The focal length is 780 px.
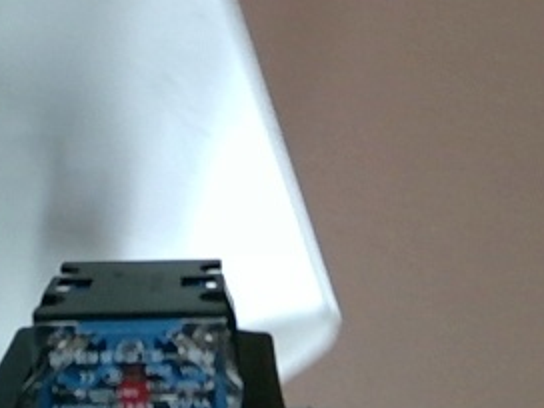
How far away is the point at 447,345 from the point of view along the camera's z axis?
468mm

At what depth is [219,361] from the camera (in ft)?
0.436

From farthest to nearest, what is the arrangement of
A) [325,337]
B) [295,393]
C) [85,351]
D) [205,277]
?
[295,393] → [325,337] → [205,277] → [85,351]

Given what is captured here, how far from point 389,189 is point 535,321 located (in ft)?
0.377

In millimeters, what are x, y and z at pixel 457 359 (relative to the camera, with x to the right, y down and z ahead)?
(104, 87, 469)

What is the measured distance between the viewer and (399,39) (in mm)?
457

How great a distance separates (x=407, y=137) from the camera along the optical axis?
1.507 feet

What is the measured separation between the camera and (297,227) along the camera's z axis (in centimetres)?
31.6

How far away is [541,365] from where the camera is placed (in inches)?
18.83

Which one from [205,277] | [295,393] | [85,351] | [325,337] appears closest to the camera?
[85,351]

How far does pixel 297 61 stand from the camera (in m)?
0.446

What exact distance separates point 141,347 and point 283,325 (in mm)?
183

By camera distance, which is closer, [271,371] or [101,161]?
[271,371]

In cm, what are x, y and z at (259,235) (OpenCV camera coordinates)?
(-0.6, 1.2, 31.4)

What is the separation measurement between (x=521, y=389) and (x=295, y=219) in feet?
0.756

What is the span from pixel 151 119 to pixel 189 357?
194 mm

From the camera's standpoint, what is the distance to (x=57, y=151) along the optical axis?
31.6cm

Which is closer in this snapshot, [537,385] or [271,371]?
[271,371]

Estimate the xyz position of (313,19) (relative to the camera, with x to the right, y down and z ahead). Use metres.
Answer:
(0.024, -0.108, 0.447)

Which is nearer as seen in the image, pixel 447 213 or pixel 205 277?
pixel 205 277

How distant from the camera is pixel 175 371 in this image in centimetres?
13.2

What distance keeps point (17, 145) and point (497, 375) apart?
1.007 ft

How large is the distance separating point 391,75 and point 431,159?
54 mm
